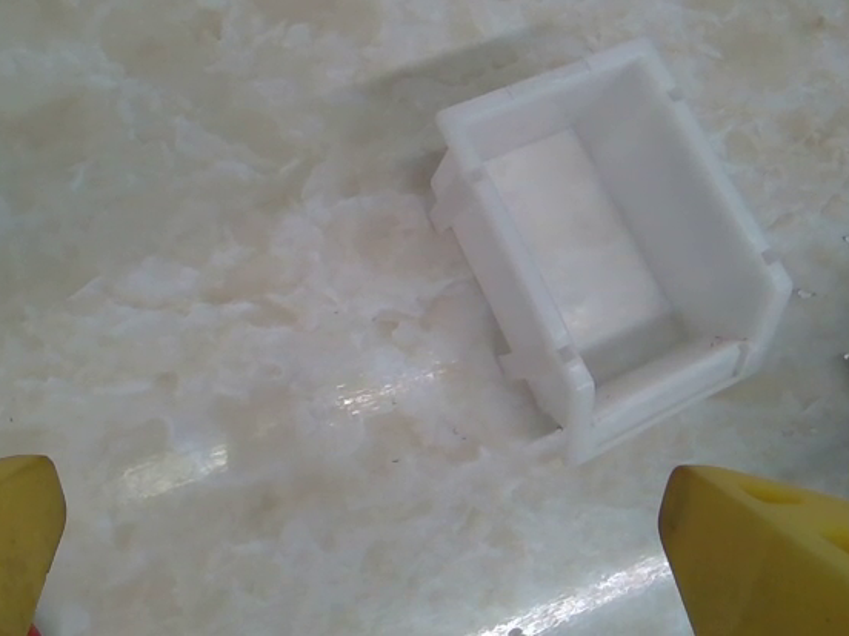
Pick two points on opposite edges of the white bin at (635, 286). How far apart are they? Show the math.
Real size: about 18.5 cm
Opposite edges: (520, 84), (688, 404)
Size in the image = sqrt((688 - 520)^2 + (404 - 84)^2) = 361 px
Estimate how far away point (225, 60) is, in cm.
36.4
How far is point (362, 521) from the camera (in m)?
0.315
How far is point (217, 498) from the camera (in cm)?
31.1
